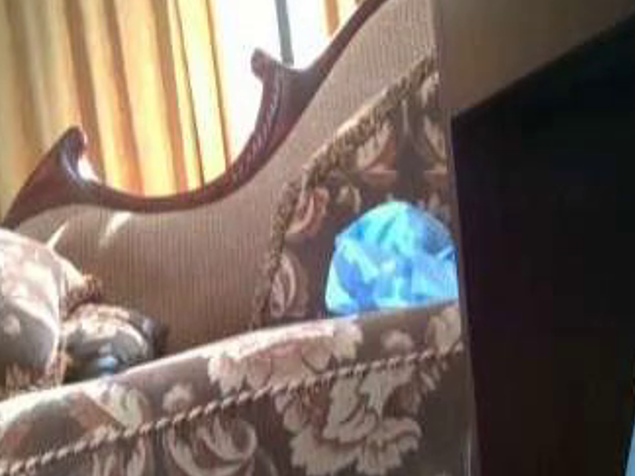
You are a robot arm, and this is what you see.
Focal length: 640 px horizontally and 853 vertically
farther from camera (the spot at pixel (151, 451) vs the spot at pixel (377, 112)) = the spot at pixel (377, 112)
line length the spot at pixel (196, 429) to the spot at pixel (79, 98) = 1.73 meters
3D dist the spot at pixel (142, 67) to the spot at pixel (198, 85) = 0.22 meters
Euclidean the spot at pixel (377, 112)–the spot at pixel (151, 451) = 0.95 meters
